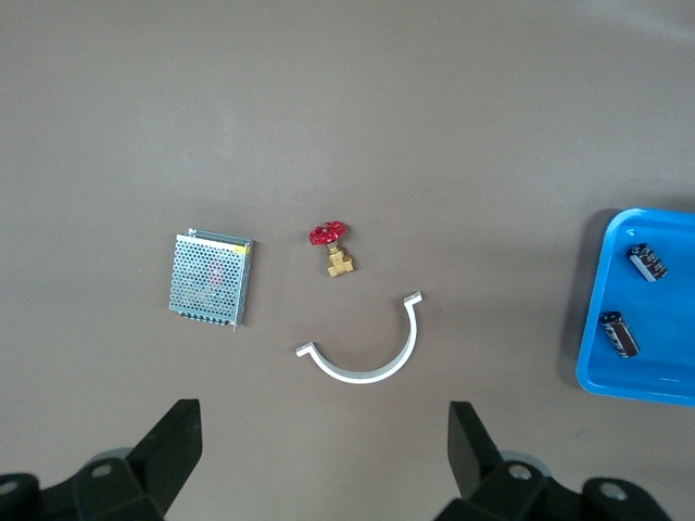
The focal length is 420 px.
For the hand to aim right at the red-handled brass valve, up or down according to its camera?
Up.

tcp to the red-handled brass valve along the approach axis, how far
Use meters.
0.410 m.

